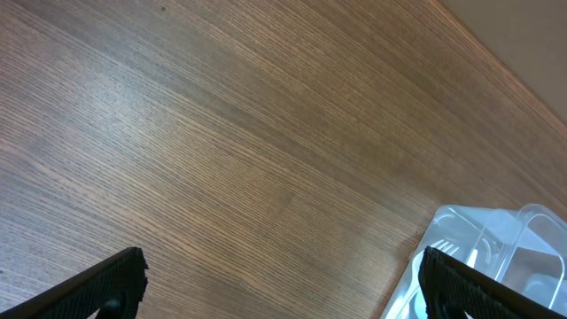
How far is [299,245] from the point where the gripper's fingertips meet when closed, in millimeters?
197

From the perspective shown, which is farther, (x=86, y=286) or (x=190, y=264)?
(x=190, y=264)

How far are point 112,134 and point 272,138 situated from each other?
14.0cm

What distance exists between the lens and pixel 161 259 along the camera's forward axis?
25.1 centimetres

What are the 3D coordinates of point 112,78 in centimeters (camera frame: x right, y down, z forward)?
(-14.7, -7.0, 24.3)

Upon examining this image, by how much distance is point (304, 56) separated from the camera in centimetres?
28.9

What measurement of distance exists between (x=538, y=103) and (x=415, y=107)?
19.4 centimetres

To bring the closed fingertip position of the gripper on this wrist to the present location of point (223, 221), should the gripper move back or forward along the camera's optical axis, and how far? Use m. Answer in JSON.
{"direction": "forward", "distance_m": 0.171}

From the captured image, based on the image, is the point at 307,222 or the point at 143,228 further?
the point at 307,222

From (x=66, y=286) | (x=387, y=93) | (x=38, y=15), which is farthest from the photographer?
(x=387, y=93)

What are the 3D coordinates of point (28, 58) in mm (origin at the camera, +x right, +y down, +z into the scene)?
(-204, -82, 227)

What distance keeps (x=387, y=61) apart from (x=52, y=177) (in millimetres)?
336

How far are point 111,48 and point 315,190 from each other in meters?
0.224

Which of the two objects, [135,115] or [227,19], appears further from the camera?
[227,19]

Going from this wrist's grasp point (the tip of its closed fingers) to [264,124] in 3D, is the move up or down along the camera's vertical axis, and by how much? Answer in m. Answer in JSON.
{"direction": "up", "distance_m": 0.068}

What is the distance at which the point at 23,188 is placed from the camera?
8.86 inches

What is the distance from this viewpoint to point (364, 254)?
30.4 centimetres

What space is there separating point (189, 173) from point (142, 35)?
0.128 metres

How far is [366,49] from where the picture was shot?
0.308 meters

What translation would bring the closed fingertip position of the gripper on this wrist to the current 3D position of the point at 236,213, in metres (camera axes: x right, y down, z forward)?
(-0.045, 0.016, 0.174)

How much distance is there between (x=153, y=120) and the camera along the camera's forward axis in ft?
0.824

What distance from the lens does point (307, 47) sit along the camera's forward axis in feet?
0.953

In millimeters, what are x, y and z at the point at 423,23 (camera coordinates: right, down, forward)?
(159, -157, 328)

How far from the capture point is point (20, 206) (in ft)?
0.736

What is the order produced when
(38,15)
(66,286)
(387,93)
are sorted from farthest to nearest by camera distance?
(387,93) > (38,15) > (66,286)

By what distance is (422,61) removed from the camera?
0.327m

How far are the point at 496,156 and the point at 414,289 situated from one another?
195 millimetres
